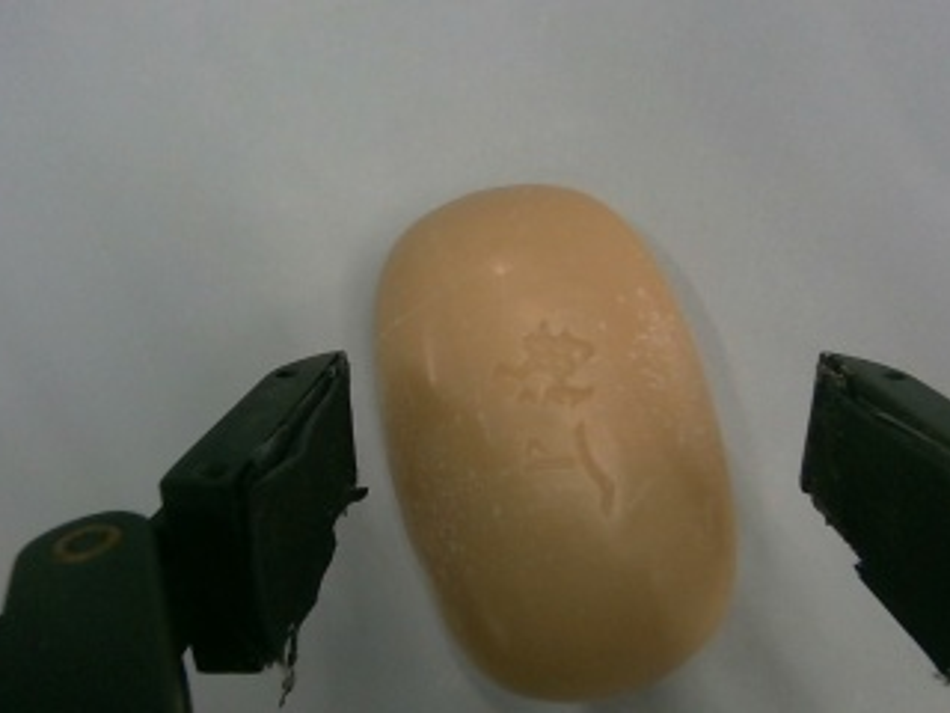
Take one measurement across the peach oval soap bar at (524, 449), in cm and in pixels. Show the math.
Actual size ≈ 5.8 cm
Edge pixels: (397, 486), (711, 396)
Size in pixels = √((711 - 397)² + (486 - 396)²) = 327 px
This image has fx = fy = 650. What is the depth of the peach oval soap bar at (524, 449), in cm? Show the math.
Distance = focal length × actual size / size in pixels = 650 × 5.8 / 327 = 11.5 cm
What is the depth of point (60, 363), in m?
0.130
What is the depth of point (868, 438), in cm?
8.1
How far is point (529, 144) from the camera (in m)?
0.144
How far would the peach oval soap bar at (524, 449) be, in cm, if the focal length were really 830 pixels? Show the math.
Distance = focal length × actual size / size in pixels = 830 × 5.8 / 327 = 14.7 cm
